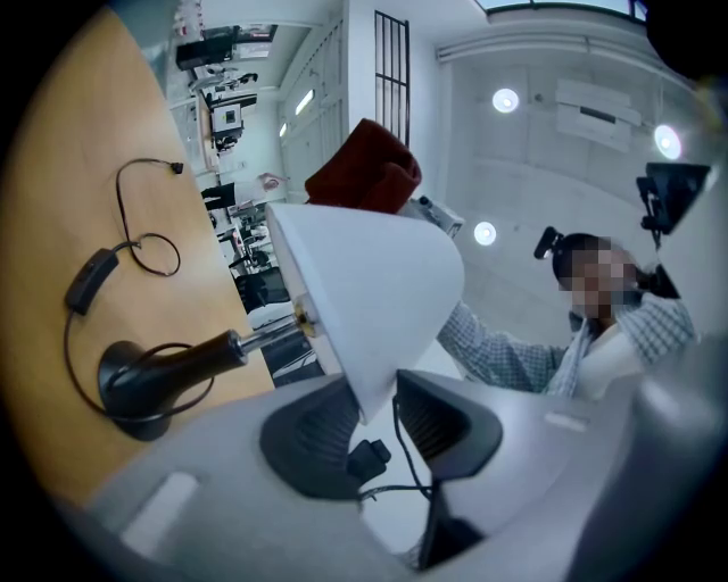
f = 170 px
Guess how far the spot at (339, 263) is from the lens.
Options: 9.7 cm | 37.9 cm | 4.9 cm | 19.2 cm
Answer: 9.7 cm
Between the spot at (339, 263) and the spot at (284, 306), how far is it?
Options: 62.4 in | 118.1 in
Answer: 118.1 in
